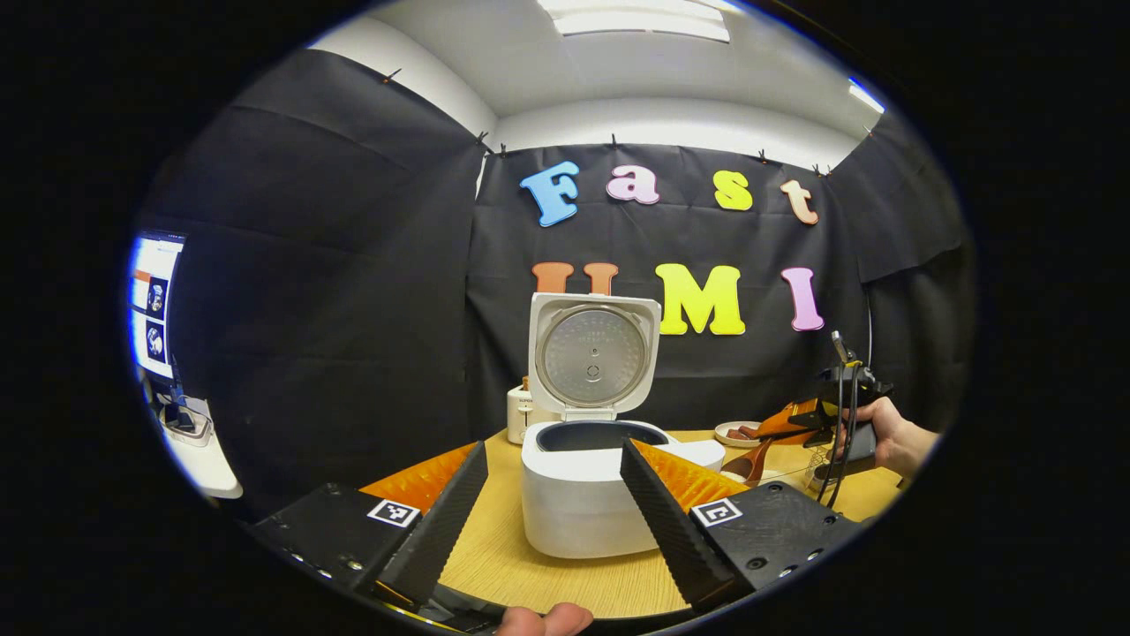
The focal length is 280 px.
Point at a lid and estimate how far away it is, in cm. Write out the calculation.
Pixel: (594, 329)
Edges: (529, 354), (655, 360)
Size in the image = √((655 − 529)² + (360 − 354)²) = 126 px
Actual size ≈ 22.6 cm
Distance = focal length × actual size ÷ size in the image = 280 × 22.6 ÷ 126 = 50.2 cm
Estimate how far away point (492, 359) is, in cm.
99.0
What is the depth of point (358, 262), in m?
0.633
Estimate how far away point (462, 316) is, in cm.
99.8
